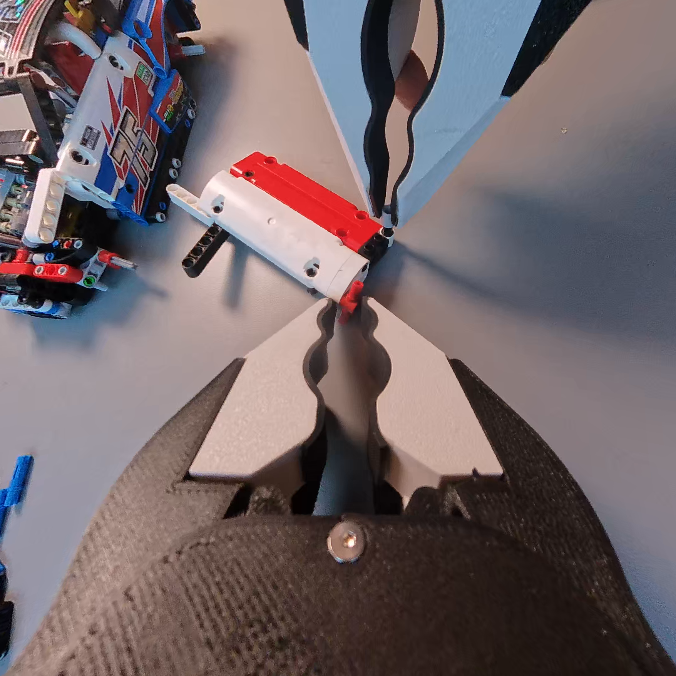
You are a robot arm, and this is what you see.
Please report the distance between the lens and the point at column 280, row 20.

Depth: 21.9 centimeters.

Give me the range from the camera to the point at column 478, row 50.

7.5 centimeters or so.

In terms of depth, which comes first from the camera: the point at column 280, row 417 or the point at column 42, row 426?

Looks like the point at column 280, row 417.

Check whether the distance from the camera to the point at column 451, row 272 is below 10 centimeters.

no

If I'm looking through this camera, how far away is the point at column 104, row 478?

Somewhere near 16.5 centimeters.

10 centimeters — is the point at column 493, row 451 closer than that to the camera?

yes

